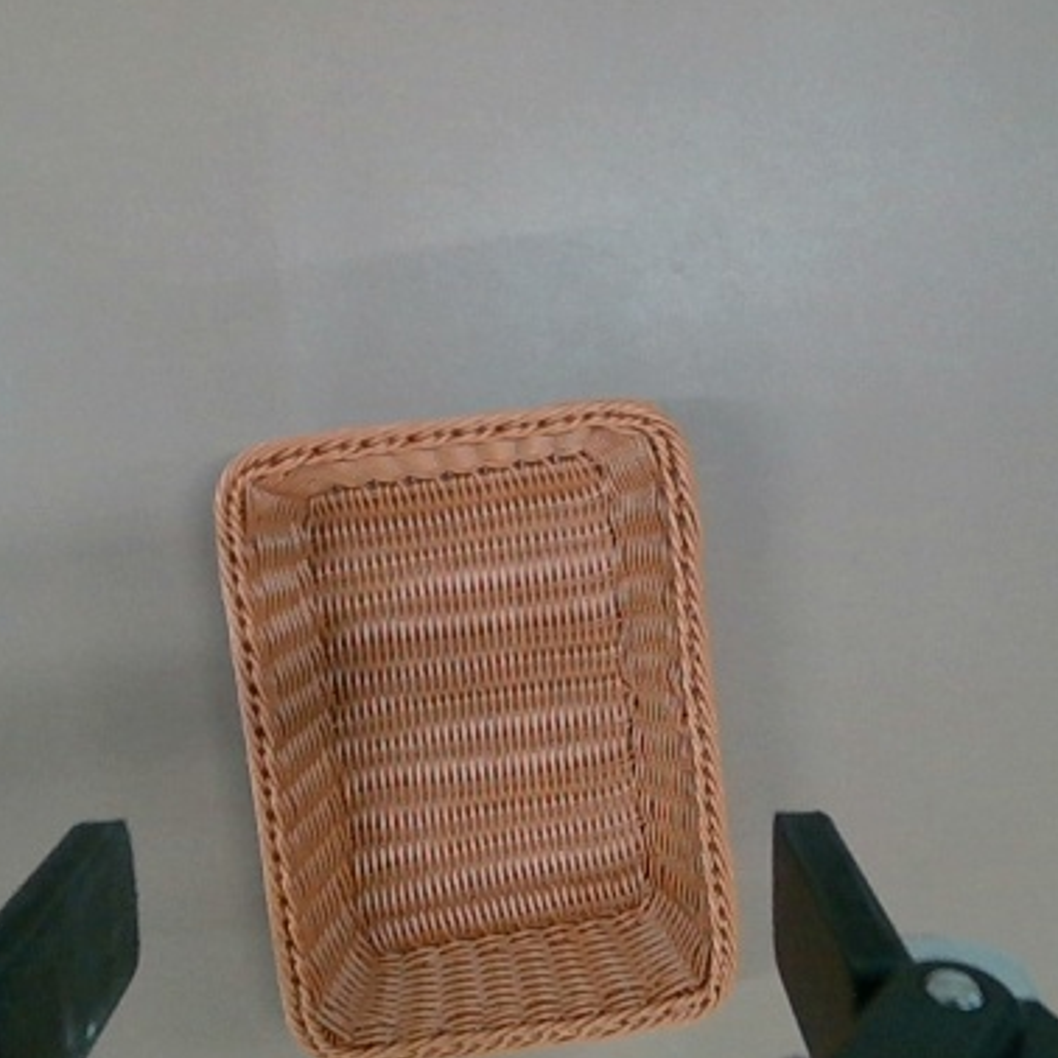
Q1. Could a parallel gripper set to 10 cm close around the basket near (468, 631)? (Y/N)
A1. N.

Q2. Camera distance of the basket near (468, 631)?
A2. Looking through the camera, the basket near (468, 631) is about 613 mm away.

